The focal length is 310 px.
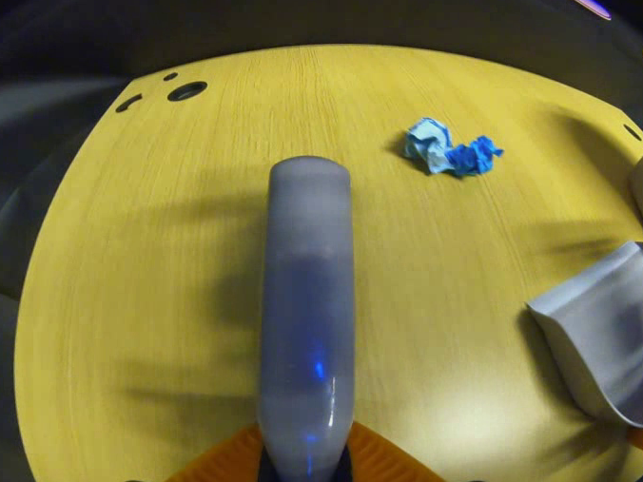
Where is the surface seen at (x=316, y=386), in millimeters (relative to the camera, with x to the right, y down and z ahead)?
(-1, 56, 93)

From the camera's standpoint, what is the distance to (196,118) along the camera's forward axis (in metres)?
0.28

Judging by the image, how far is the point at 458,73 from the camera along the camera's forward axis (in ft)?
1.06

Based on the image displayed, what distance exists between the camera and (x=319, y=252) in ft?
0.38

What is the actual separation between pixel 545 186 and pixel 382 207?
163 millimetres

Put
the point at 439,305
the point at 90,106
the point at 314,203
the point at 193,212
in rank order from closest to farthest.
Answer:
the point at 314,203
the point at 439,305
the point at 193,212
the point at 90,106

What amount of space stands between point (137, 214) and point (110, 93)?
0.34 m

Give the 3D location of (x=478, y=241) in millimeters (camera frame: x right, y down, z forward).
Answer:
(109, -3, 192)

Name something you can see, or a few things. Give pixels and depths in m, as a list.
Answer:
- small broom [307, 317]: 0.105 m
- wooden desktop [155, 269]: 0.187 m
- crumpled blue trash [450, 151]: 0.221 m

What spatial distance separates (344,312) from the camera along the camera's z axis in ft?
0.36

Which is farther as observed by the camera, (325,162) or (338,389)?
(325,162)

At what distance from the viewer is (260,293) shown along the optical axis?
0.581 feet

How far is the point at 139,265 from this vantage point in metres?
0.19

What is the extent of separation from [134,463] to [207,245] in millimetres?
178

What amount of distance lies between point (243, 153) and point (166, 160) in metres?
0.07

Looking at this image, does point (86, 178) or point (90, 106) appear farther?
point (90, 106)

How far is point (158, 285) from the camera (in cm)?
18.1

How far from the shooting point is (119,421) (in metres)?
0.13
